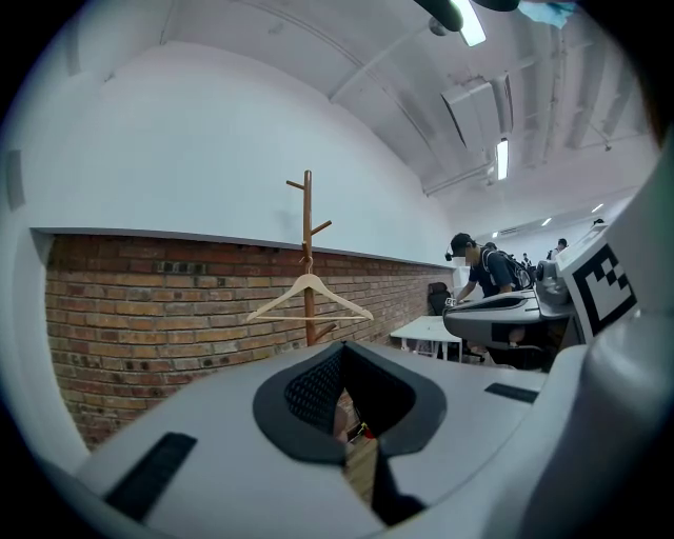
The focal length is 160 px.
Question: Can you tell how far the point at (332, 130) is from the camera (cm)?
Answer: ~112.0 cm

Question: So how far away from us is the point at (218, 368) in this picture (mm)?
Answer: ~521 mm

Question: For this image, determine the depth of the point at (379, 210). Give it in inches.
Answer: ~52.0 in

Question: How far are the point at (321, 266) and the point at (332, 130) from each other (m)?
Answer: ~1.194 m

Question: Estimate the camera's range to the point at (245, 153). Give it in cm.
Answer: ~62.3 cm

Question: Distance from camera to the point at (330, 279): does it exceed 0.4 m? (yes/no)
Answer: Yes

